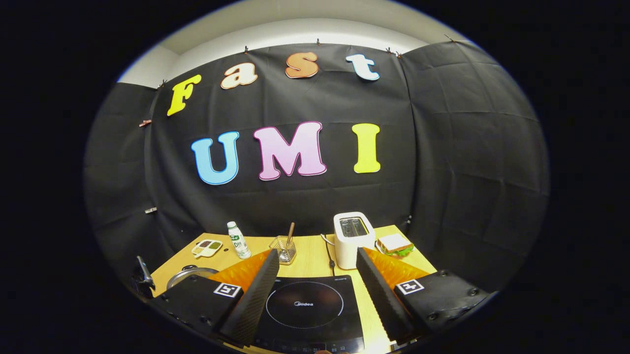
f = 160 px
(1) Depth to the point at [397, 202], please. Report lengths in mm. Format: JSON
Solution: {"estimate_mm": 959}
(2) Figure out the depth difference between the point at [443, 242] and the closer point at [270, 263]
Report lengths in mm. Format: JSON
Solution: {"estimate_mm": 592}
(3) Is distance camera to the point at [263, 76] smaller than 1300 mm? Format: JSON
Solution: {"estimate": true}
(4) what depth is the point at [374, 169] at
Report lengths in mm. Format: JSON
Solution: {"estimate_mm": 907}
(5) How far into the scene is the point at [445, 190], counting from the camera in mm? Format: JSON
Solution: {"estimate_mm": 737}
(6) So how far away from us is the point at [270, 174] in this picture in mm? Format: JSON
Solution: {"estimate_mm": 860}
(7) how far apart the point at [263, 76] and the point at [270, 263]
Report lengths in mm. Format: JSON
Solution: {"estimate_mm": 1071}
